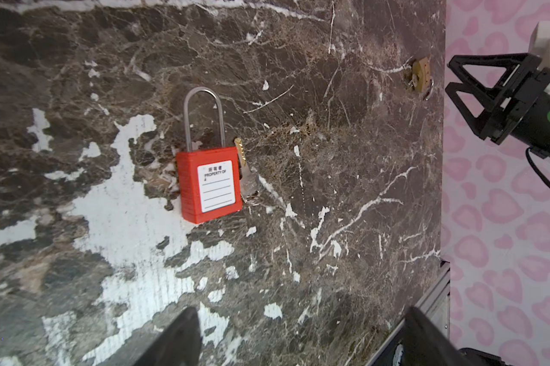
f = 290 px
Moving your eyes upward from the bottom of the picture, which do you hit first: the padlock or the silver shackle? The padlock
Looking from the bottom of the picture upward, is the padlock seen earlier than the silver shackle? Yes
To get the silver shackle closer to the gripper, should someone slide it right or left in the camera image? Right
